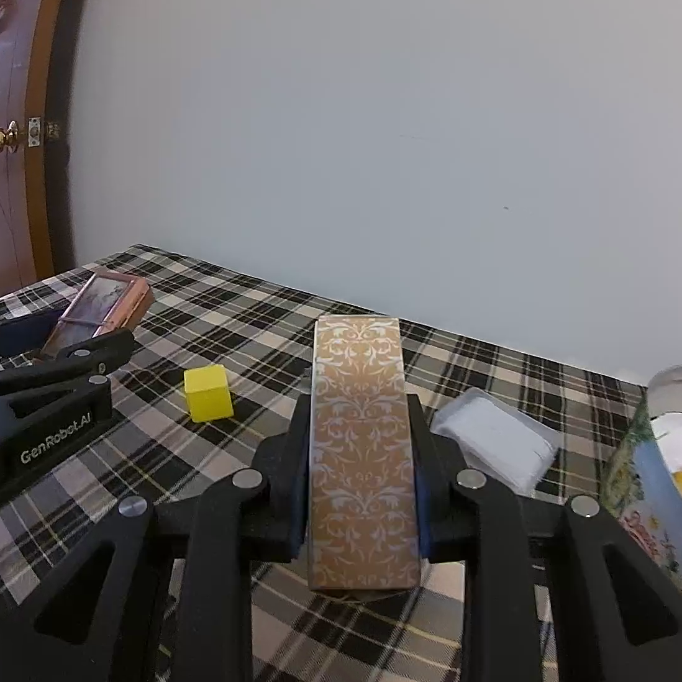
Relative to where the gold patterned box near (x=362, y=489) is in the frame, is the black-and-white checked cloth near (x=210, y=312) up or down? Format: JSON
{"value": "up"}
Using the gold patterned box near (x=362, y=489) as the baseline, is the black-and-white checked cloth near (x=210, y=312) farther from the camera or closer to it? Format: JSON
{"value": "farther"}
Which way, left or right, should the gold patterned box near (x=362, y=489) be dragged across the image to reach the black-and-white checked cloth near (x=210, y=312)? Format: JSON
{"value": "left"}
